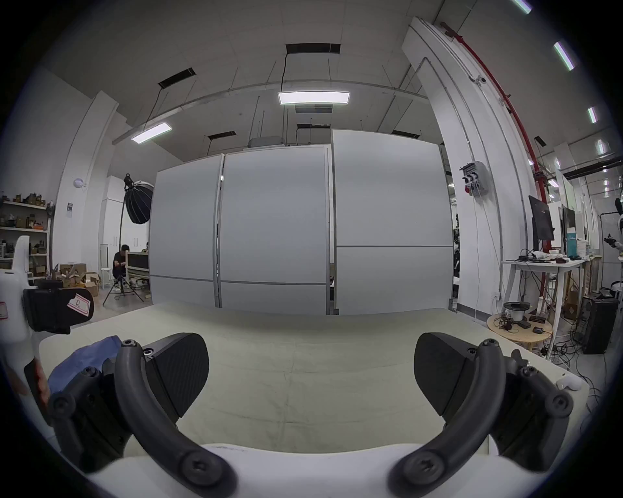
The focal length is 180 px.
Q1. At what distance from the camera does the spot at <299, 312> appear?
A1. 150.4 centimetres

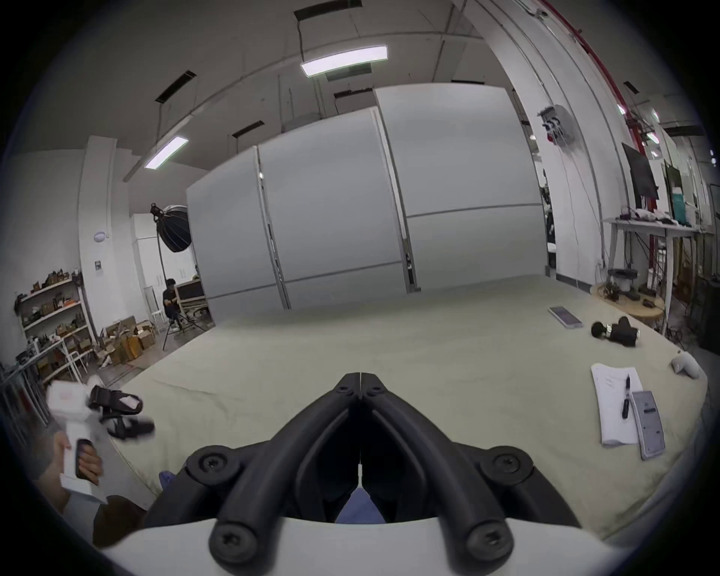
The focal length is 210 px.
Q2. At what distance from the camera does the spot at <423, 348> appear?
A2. 58.5 centimetres

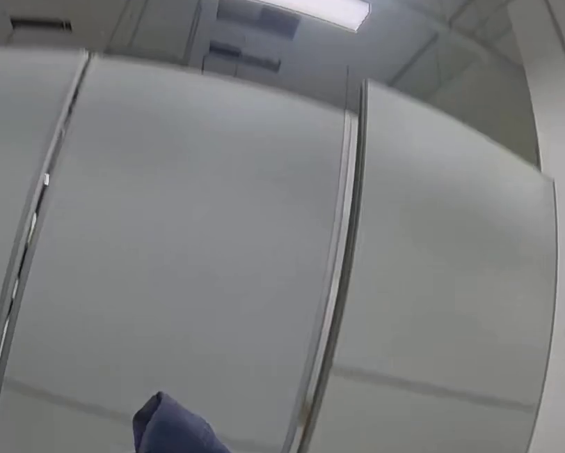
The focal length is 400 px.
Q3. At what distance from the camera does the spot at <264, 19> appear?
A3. 576.4 centimetres

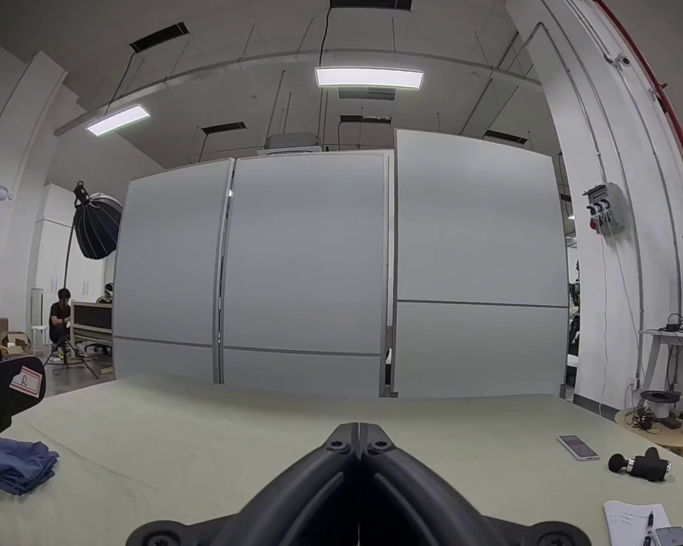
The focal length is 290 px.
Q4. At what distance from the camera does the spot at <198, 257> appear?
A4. 170.8 centimetres

